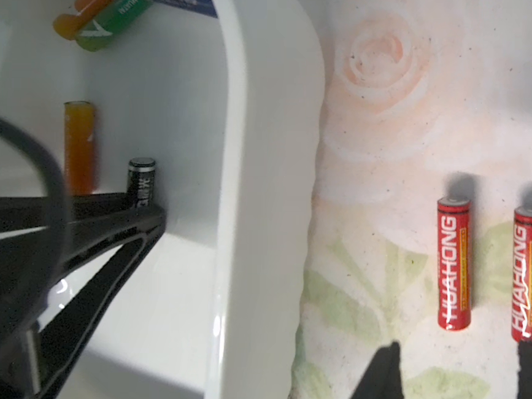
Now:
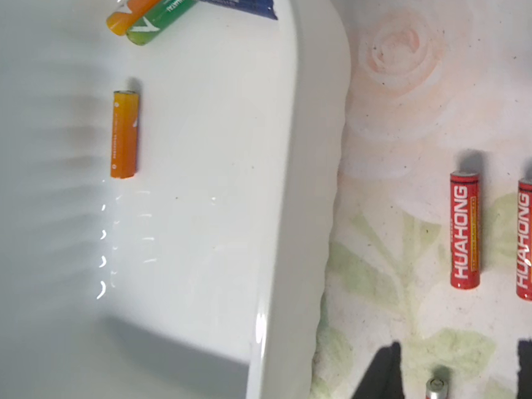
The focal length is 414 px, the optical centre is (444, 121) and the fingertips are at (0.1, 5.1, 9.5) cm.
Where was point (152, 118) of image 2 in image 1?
[108, 131]
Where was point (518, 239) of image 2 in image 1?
[514, 275]
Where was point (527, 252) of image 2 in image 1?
[523, 291]
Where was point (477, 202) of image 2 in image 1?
[467, 233]
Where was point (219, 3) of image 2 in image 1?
[176, 5]
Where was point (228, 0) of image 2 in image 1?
[185, 2]
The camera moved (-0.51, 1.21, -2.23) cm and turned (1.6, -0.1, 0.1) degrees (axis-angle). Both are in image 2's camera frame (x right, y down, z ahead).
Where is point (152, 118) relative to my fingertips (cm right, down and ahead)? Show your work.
Match in image 1: (108, 131)
Lens distortion: small
Corrected for the turn = (108, 131) rotated by (-1.6, 0.1, -0.1) degrees = (109, 143)
Shift in x = 109 - 152 = -43 px
Pixels from centre = 109 - 444 = -335 px
Depth = (focal length * move right - pixels from centre * move ahead) / shift = (414 * (-0.51) - (-335) * (-2.23)) / (-43) = (-211.14 - 747.05) / (-43) = -958.19 / (-43) = 22.3 cm
Right of the camera = (x - centre x) * depth / focal length = (152 - 444) * 22.3 / 414 = -15.7 cm
Down from the camera = (y - centre y) * depth / focal length = (118 - 121) * 22.3 / 414 = -0.2 cm
Offset = (right, down, depth) - fingertips = (-15.7, -0.2, 22.3) - (0.1, 5.1, 9.5) = (-15.8, -5.3, 12.8) cm
If I closed now, would that point be between the fingertips? no
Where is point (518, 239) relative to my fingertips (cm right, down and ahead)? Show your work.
Match in image 1: (514, 275)
Lens distortion: small
Corrected for the turn = (514, 275) rotated by (-1.6, 0.1, -0.1) degrees = (516, 288)
Shift in y = 288 - 239 = 49 px
Pixels from centre = 288 - 121 = 167 px
Depth = (focal length * move down - pixels from centre * move ahead) / shift = (414 * 1.21 - 167 * (-2.23)) / 49 = (500.94 - (-372.41)) / 49 = 873.35 / 49 = 17.8 cm
Right of the camera ~ 3.2 cm
Down from the camera ~ 4.7 cm
Offset = (right, down, depth) - fingertips = (3.2, 4.7, 17.8) - (0.1, 5.1, 9.5) = (3.1, -0.4, 8.3) cm
If I closed now, would that point be between the fingertips? no
